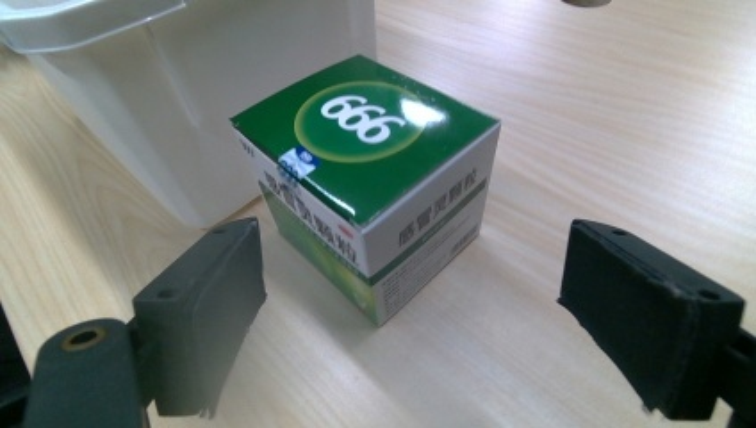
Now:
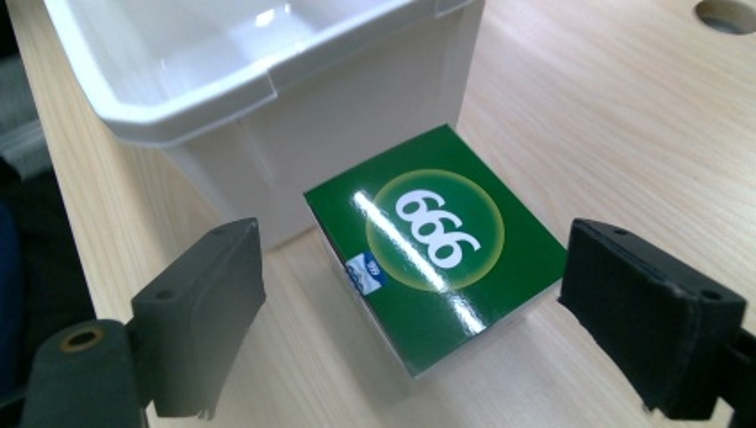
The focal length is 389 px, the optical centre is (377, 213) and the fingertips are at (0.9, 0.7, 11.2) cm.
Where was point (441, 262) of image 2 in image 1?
[371, 139]
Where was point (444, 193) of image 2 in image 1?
[366, 94]
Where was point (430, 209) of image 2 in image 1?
[354, 107]
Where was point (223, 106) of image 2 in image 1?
[129, 6]
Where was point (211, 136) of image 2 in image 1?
[121, 47]
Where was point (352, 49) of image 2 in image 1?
out of view
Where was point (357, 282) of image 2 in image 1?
[292, 171]
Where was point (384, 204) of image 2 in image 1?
[309, 111]
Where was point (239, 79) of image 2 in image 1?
out of view
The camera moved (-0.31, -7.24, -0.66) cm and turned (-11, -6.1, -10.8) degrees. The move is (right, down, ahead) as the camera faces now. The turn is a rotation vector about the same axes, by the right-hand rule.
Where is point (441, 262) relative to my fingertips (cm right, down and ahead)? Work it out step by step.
Match in image 1: (371, 139)
Lens distortion: small
With the camera's turn undone = (371, 139) rotated by (11, 6.1, 10.8) degrees = (436, 62)
Disparity in y = 62 − 262 = -200 px
Pixels from centre = 62 − 213 = -151 px
Depth = (focal length × move down − pixels from centre × move ahead) / disparity = (389 × (-7.24) − (-151) × (-0.66)) / (-200) = (-2816.36 − 99.66) / (-200) = -2916.02 / (-200) = 14.6 cm
Right of the camera = (x − centre x) × depth / focal length = (441 − 377) × 14.6 / 389 = 2.4 cm
Down from the camera = (y − centre y) × depth / focal length = (262 − 213) × 14.6 / 389 = 1.8 cm
From the fingertips = (right, down, depth) − fingertips = (2.4, 1.8, 14.6) − (0.9, 0.7, 11.2) = (1.5, 1.1, 3.4) cm
Between the fingers? no
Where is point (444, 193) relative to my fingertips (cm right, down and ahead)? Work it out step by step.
Match in image 1: (366, 94)
Lens distortion: small
With the camera's turn undone = (366, 94) rotated by (11, 6.1, 10.8) degrees = (440, 10)
Disparity in y = 10 − 193 = -183 px
Pixels from centre = 10 − 213 = -203 px
Depth = (focal length × move down − pixels from centre × move ahead) / disparity = (389 × (-7.24) − (-203) × (-0.66)) / (-183) = (-2816.36 − 133.98) / (-183) = -2950.34 / (-183) = 16.1 cm
Right of the camera = (x − centre x) × depth / focal length = (444 − 377) × 16.1 / 389 = 2.8 cm
Down from the camera = (y − centre y) × depth / focal length = (193 − 213) × 16.1 / 389 = -0.8 cm
From the fingertips = (right, down, depth) − fingertips = (2.8, -0.8, 16.1) − (0.9, 0.7, 11.2) = (1.9, -1.5, 4.9) cm
Between the fingers? no
